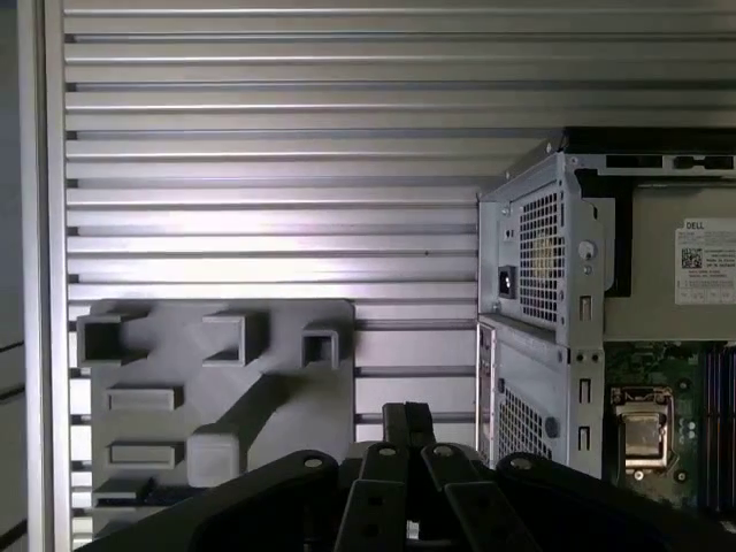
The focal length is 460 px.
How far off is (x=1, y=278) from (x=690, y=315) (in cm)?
143.6

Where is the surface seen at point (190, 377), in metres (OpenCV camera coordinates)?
(-0.146, 0.079, 0.371)

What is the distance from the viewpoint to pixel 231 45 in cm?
37.1

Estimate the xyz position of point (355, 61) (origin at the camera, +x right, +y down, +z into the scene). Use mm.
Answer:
(-10, -179, 370)

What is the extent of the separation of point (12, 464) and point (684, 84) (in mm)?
1594

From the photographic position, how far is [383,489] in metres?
0.096

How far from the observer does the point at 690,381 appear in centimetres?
36.8

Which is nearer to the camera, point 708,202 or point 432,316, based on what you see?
point 708,202

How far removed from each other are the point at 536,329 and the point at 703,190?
0.110m

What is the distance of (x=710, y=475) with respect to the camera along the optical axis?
0.366m

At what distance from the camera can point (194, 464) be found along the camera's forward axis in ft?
0.772

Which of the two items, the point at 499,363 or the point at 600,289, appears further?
the point at 499,363

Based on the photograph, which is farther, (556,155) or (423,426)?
(556,155)

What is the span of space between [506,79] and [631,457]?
1.062 ft

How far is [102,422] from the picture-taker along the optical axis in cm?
37.1

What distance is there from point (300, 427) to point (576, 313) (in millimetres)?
249

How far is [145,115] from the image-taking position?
374 mm

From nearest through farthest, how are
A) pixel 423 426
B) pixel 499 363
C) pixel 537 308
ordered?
pixel 423 426, pixel 537 308, pixel 499 363

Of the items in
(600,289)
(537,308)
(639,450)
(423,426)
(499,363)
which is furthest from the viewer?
(639,450)

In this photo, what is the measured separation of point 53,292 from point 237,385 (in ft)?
0.579

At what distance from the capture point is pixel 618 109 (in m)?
0.368

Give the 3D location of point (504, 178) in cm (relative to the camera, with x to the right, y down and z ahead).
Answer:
(8.9, -6.7, 29.7)

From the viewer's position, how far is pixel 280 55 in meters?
0.370
